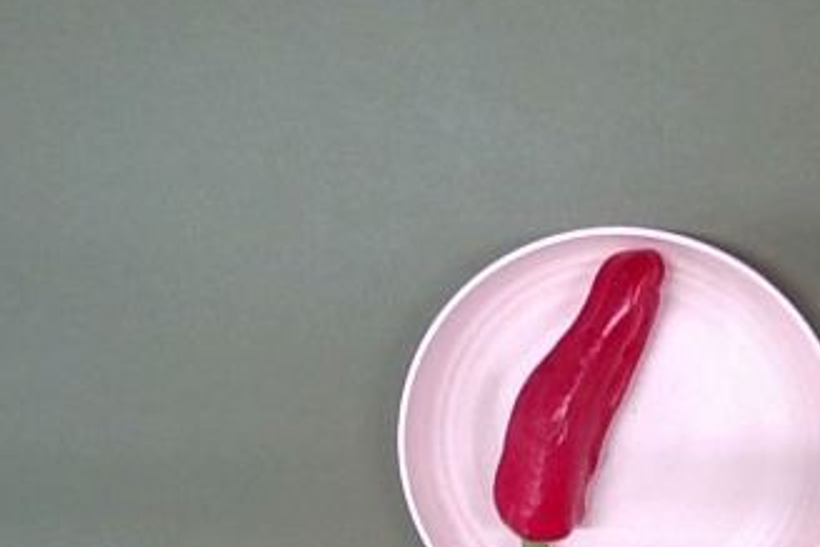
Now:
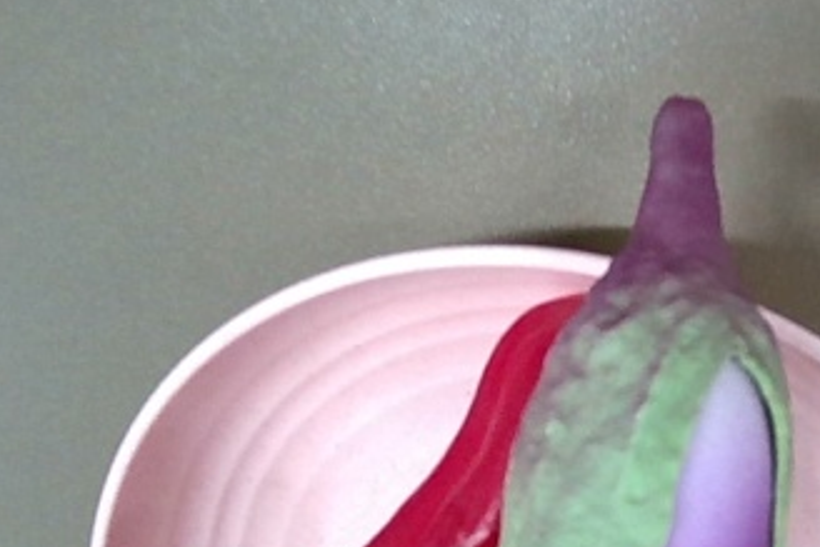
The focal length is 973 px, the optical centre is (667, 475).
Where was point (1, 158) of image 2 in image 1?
[355, 216]
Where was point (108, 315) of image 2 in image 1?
[398, 285]
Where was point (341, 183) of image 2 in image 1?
[519, 218]
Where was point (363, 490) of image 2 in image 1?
[524, 355]
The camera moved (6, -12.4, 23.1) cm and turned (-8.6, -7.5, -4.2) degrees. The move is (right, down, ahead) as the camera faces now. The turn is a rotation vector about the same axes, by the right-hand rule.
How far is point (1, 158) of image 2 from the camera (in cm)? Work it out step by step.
In image 1: (355, 216)
Lens distortion: too large to triangulate
Depth by eye ≈ 19.0 cm
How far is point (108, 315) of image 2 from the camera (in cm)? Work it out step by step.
In image 1: (398, 285)
Lens distortion: small
Without the rotation = (398, 285) rotated by (8.6, 7.5, 4.2) degrees = (543, 120)
Disparity in x = 543 - 108 = 435 px
Pixels from centre = 543 - 667 = -124 px
Depth = (focal length · move right - pixels from centre · move ahead) / disparity = (973 · 6 - (-124) · 23.1) / 435 = (5838 - (-2864.4)) / 435 = 8702.4 / 435 = 20.0 cm
